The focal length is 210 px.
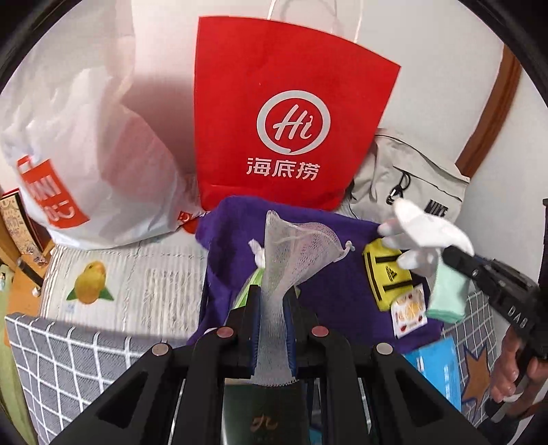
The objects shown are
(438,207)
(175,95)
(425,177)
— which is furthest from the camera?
(438,207)

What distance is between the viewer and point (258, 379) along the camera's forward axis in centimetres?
10.2

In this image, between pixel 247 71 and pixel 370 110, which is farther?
pixel 370 110

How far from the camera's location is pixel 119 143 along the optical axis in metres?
0.14

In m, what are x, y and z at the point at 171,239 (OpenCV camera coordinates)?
(-0.140, 0.002, 0.275)

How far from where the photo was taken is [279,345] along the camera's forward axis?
4.31 inches

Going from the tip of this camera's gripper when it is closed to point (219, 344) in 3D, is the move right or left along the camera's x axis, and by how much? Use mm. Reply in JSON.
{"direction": "left", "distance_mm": 19}

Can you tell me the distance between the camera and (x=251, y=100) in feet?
0.61

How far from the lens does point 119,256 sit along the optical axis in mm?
239

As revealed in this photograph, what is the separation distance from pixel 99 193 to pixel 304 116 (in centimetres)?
22.9

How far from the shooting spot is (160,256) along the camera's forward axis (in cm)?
25.6

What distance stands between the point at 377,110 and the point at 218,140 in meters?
0.20

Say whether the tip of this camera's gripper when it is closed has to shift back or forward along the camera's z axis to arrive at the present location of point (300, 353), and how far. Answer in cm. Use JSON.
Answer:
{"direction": "back", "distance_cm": 6.0}

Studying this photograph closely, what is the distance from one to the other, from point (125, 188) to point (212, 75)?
0.14 meters

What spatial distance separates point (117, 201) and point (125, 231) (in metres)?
0.06

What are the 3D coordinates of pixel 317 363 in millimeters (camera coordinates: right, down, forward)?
(17, 46, 65)

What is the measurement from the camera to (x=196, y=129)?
0.21 m

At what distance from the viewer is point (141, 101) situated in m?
0.24

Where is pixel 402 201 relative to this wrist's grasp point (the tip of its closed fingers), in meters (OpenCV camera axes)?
(0.121, -0.068, 0.033)

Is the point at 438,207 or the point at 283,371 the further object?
the point at 438,207

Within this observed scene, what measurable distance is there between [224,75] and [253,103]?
0.05 m

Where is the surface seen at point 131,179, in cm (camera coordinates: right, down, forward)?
(-14.2, -6.0, 17.5)

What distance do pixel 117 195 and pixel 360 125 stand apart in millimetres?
286

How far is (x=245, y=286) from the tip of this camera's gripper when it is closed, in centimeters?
9.0

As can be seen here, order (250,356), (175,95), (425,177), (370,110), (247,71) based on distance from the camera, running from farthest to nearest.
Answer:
1. (425,177)
2. (175,95)
3. (370,110)
4. (247,71)
5. (250,356)

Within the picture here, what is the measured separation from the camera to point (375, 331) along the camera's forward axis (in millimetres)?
240

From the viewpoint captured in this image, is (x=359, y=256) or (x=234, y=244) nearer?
(x=234, y=244)
